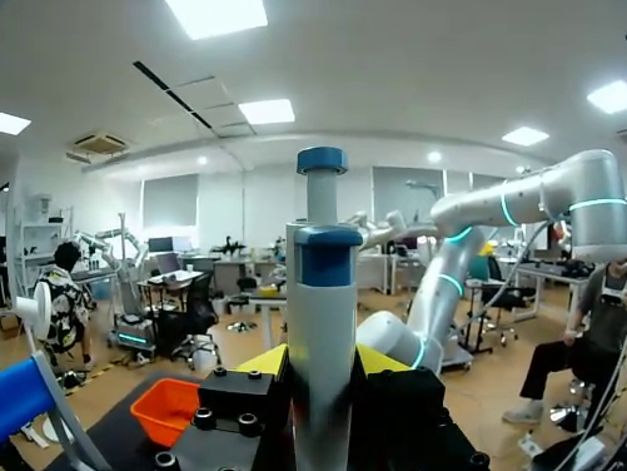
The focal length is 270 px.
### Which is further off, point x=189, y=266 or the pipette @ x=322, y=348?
Point x=189, y=266

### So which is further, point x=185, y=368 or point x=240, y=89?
Point x=240, y=89

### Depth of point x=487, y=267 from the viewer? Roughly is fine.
2.1 meters

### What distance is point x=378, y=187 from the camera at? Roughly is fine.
5.2 meters

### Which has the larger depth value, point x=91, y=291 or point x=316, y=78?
Point x=91, y=291

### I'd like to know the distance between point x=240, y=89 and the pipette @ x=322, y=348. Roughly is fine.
2.8 meters

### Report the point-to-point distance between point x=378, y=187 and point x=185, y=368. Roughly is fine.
4.6 meters

